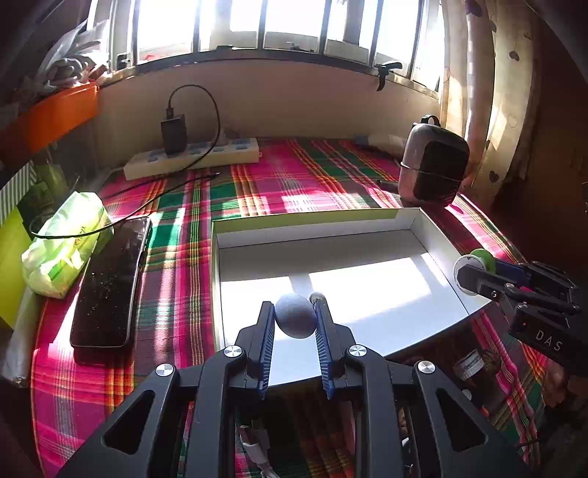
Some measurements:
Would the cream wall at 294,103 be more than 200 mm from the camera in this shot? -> yep
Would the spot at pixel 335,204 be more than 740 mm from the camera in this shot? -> nope
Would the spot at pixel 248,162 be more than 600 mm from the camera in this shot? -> nope
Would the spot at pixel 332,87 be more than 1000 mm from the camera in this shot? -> nope
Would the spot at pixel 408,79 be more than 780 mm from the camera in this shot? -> nope
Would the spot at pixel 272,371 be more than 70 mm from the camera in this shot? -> yep
